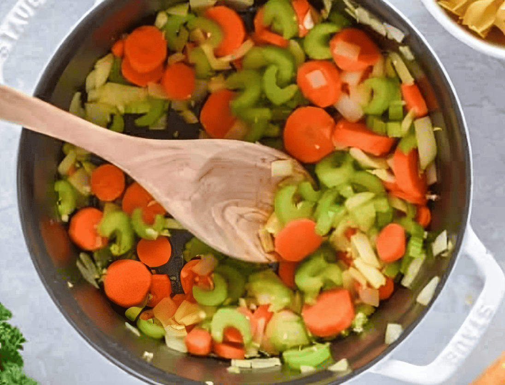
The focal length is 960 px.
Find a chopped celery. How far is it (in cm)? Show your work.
Location: (316, 276)
Edges: (299, 288), (335, 263)
Span in the image = sqrt((335 - 299)^2 + (288 - 263)^2) = 44 px
True span ≈ 2.6 cm
Depth = focal length * true span / span in the image = 960 * 2.6 / 44 = 56.7 cm
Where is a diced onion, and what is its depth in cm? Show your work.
Location: (425, 141)
Edges: (423, 117), (425, 167)
Span in the image = sqrt((425 - 423)^2 + (167 - 117)^2) = 50 px
True span ≈ 2.8 cm
Depth = focal length * true span / span in the image = 960 * 2.8 / 50 = 53.8 cm
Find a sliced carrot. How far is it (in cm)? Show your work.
Location: (361, 137)
Edges: (335, 129), (390, 147)
Span in the image = sqrt((390 - 335)^2 + (147 - 129)^2) = 58 px
True span ≈ 3.4 cm
Depth = focal length * true span / span in the image = 960 * 3.4 / 58 = 56.3 cm
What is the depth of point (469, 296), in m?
0.574
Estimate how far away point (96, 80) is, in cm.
55.0
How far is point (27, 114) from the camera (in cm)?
47.8
